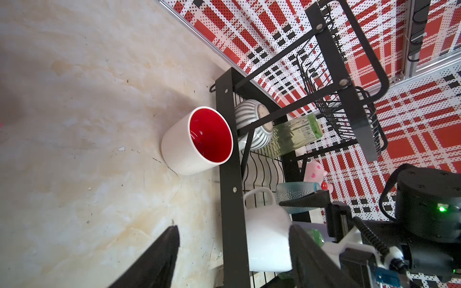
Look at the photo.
Taking the mug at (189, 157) as the fixed target, in which direction, right or left, must the rack at (349, 110) travel within the frame?
a. right
b. left
b
Which way does the mug have to go in the picture to reach the rack at (349, 110)? Up or down?
a. up
b. down
a
